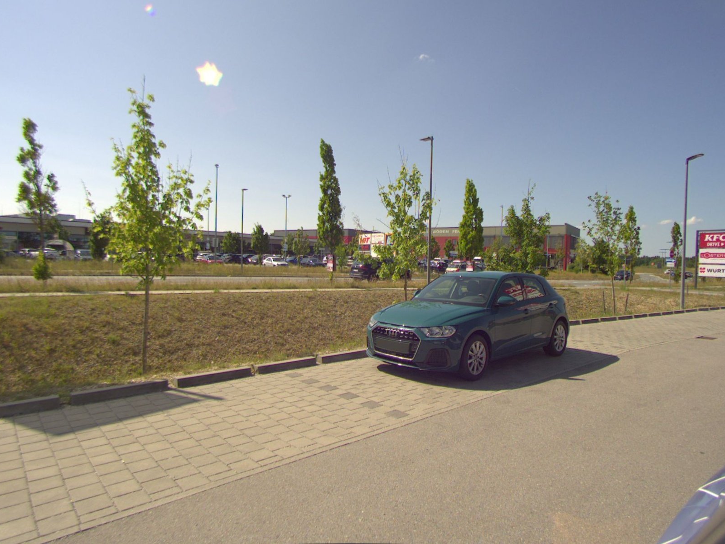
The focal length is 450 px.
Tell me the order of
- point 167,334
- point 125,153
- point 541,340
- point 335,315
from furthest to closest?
point 335,315 → point 167,334 → point 125,153 → point 541,340

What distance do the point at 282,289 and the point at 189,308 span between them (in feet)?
20.9

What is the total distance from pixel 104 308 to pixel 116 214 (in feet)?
14.6

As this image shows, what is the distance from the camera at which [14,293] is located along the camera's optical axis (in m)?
13.1

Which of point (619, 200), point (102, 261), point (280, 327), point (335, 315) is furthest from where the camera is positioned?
point (102, 261)

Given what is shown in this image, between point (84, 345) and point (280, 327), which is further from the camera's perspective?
point (280, 327)

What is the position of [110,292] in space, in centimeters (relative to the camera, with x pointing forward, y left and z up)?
(1487, 843, -65)

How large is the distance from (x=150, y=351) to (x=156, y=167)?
4459 mm

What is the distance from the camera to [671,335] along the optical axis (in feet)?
34.1

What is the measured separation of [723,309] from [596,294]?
27.1 ft

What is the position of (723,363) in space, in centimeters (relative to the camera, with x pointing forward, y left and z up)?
(728, -572, -139)

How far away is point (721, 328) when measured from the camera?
11.9 meters

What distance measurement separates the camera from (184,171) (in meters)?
9.61

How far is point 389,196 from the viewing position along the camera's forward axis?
14.7m

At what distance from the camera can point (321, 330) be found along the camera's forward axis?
1484 centimetres

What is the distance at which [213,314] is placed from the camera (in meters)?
13.6

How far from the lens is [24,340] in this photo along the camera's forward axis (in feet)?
31.9

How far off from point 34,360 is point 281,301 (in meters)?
7.57

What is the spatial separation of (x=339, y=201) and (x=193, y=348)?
13.4 meters

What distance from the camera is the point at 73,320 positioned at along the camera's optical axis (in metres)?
10.9

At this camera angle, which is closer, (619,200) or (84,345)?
(84,345)

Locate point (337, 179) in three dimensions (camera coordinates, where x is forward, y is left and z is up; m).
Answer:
(23.10, 1.31, 4.59)

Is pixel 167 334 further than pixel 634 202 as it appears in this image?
No
